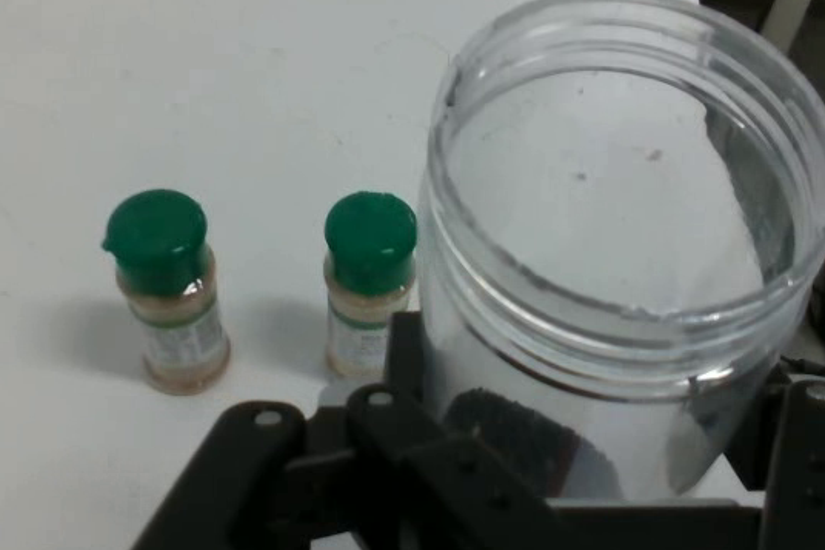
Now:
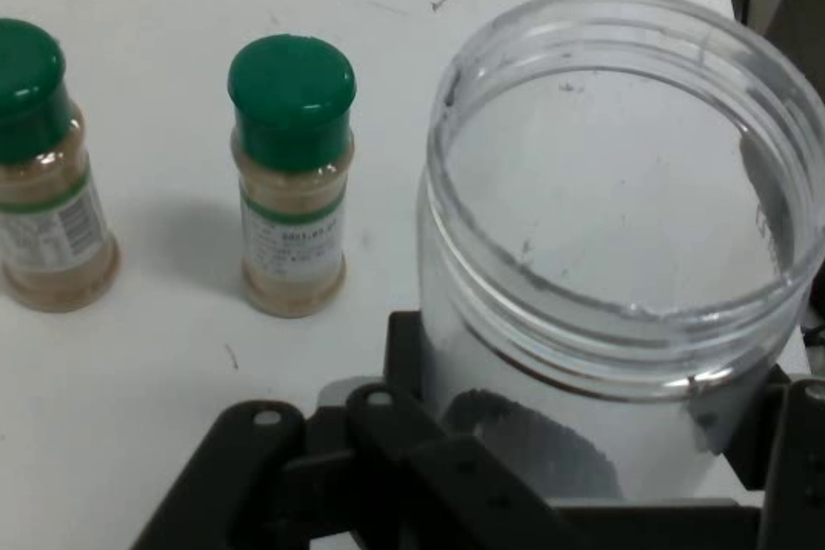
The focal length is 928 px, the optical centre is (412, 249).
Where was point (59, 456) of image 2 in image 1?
hidden
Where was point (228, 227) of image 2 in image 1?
[316, 323]
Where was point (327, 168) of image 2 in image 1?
[397, 289]
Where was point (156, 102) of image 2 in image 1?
[249, 217]
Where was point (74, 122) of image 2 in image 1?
[209, 259]
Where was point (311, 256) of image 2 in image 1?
[382, 350]
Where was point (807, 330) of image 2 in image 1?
[819, 367]
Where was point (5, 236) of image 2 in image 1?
[153, 343]
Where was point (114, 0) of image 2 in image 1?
[210, 130]
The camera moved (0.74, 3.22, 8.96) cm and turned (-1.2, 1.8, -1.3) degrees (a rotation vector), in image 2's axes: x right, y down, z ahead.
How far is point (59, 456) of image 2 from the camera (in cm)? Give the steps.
Same point in image 1: hidden, so can't triangulate
Depth by eye ~ 29.5 cm
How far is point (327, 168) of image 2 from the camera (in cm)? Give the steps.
Same point in image 1: (397, 289)
Lens distortion: small
Corrected for the turn = (397, 289) rotated by (1.2, -1.8, 1.3) degrees = (367, 269)
Parallax in y = 269 - 168 = 101 px
Pixels from centre = 269 - 249 = 20 px
Depth = (focal length * move down - pixels from centre * move ahead) / parallax = (928 * 3.22 - 20 * 8.96) / 101 = (2988.16 - 179.2) / 101 = 2808.96 / 101 = 27.8 cm
